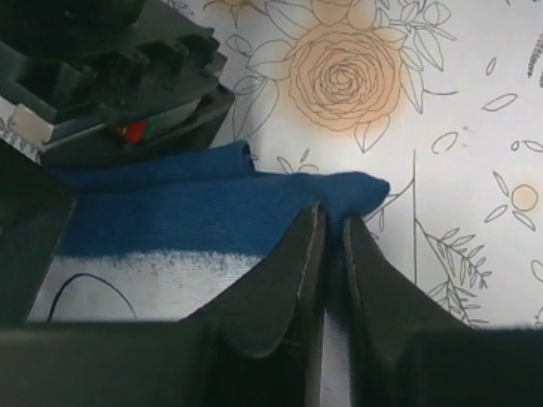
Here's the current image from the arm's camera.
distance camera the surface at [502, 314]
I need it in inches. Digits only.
7.7
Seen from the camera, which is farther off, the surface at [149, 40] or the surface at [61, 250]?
surface at [61, 250]
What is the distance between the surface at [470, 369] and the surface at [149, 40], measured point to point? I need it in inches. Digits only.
5.0
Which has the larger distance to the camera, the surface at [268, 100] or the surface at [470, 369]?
surface at [268, 100]
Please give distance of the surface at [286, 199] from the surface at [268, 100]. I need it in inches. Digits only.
2.6
